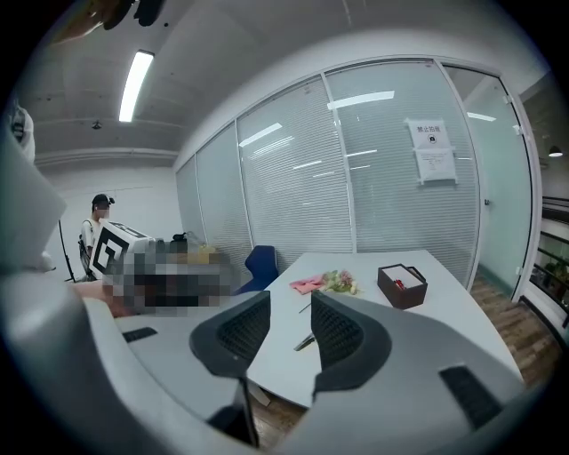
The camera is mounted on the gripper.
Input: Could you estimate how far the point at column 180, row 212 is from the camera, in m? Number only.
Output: 2.612
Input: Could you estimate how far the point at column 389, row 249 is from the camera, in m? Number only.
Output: 0.885
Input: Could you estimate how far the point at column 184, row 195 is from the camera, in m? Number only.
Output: 2.370
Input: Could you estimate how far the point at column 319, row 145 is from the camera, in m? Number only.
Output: 1.006
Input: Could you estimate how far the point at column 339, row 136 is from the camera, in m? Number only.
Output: 0.910
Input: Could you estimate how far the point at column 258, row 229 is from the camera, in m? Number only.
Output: 1.491
